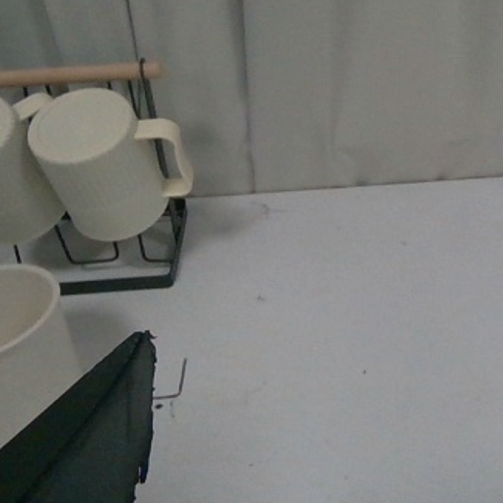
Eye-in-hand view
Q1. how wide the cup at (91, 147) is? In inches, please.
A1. roughly 3.9 in

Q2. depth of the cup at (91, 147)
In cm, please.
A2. roughly 42.8 cm

